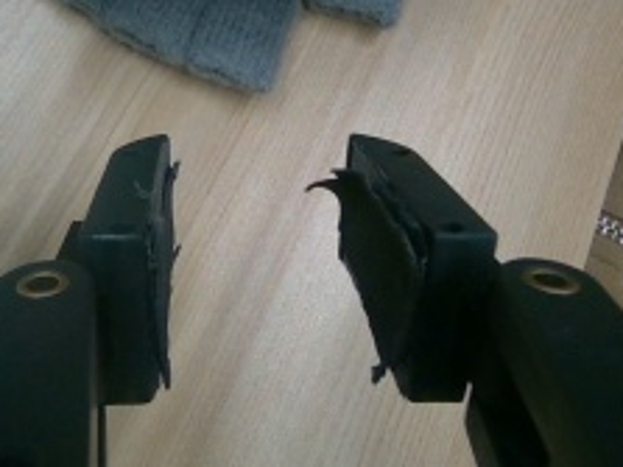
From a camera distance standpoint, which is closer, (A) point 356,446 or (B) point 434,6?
(A) point 356,446

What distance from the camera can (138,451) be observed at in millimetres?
143

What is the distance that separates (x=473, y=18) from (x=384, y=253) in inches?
5.30

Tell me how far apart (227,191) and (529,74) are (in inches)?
4.25

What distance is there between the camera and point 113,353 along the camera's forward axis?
0.080 metres

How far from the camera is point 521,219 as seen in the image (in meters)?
0.192

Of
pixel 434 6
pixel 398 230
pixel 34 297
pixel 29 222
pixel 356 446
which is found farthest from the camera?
pixel 434 6

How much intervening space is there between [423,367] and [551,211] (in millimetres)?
125

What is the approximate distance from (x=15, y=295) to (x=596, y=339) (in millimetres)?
66

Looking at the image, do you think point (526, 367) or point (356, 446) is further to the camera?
point (356, 446)

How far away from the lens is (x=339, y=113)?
0.178 metres

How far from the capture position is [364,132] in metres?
0.180

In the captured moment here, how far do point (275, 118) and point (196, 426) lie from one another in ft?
0.277

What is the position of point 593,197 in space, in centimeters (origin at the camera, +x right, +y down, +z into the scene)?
(8.6, -1.2, 20.3)

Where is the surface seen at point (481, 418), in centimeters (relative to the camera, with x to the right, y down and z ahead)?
(2.1, 2.3, 8.2)

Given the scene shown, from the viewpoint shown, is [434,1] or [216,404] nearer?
[216,404]

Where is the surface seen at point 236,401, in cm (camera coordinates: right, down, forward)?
(-1.9, 4.2, 15.4)

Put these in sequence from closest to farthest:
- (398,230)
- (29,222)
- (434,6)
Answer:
(398,230) → (29,222) → (434,6)

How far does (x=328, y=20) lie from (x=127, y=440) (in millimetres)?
130

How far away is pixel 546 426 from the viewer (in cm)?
6.6

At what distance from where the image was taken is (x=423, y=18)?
0.194m

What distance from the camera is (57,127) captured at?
149mm

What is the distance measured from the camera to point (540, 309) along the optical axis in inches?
2.97
